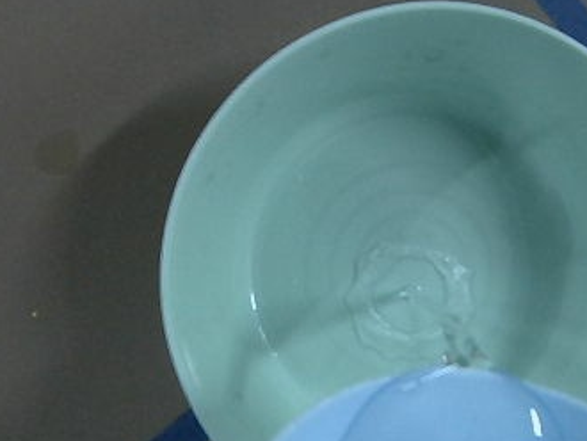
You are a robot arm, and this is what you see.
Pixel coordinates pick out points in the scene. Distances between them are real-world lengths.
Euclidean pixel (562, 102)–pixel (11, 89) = 5.4 inches
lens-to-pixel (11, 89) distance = 8.6 inches
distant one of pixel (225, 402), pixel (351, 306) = Pixel (351, 306)
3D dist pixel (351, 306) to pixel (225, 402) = 1.9 inches
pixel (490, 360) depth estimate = 8.4 inches
